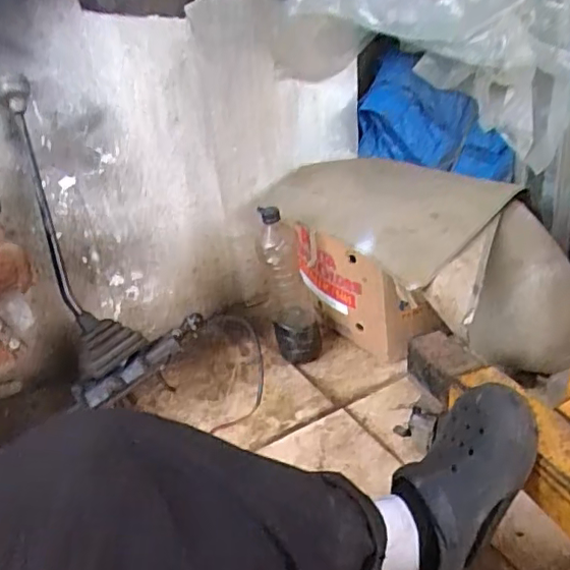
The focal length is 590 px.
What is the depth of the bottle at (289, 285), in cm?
109.9
